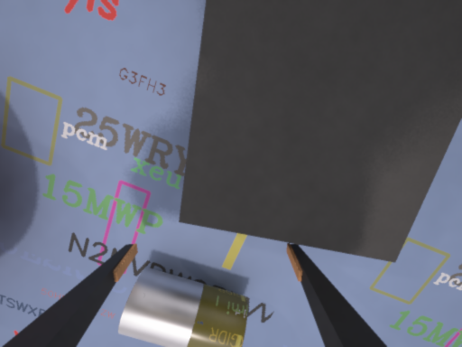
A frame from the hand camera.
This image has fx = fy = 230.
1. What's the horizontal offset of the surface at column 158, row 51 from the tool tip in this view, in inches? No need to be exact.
Left 1in.
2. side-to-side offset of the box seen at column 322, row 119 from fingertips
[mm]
Right 43mm.
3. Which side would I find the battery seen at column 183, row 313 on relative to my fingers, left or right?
Left.
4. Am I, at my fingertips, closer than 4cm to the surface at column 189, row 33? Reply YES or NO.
NO.
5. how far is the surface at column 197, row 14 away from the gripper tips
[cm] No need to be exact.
11cm.
